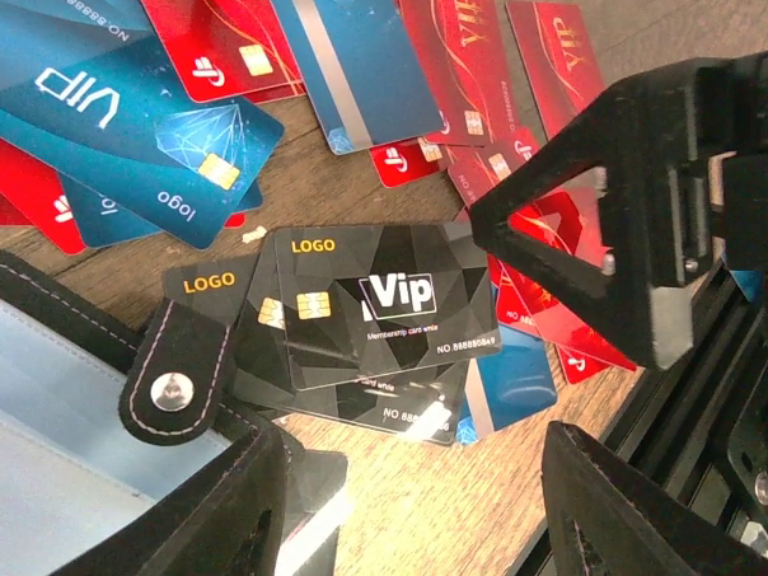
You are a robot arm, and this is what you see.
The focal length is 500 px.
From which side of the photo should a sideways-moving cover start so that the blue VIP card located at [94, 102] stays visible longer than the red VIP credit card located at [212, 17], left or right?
right

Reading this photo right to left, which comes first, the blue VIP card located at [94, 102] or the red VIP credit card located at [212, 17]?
the red VIP credit card

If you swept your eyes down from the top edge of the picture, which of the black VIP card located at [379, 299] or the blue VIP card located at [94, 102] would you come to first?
the blue VIP card

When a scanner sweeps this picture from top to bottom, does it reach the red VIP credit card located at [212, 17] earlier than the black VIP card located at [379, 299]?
yes

